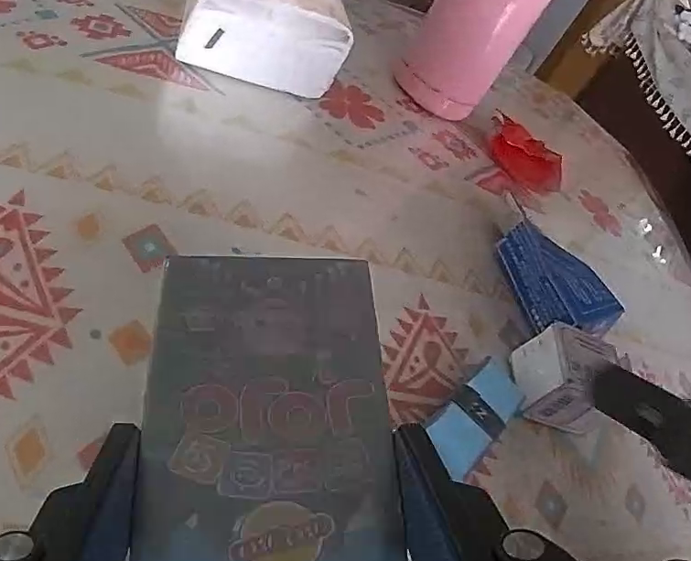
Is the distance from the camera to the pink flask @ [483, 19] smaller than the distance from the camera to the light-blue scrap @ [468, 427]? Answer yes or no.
no
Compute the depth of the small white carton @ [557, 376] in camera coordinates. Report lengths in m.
0.238 m
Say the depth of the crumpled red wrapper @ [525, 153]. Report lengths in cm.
40.4 cm
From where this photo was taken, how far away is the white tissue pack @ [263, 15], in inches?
11.1 in
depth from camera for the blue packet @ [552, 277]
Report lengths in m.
0.282 m
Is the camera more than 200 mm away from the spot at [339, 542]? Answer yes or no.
no
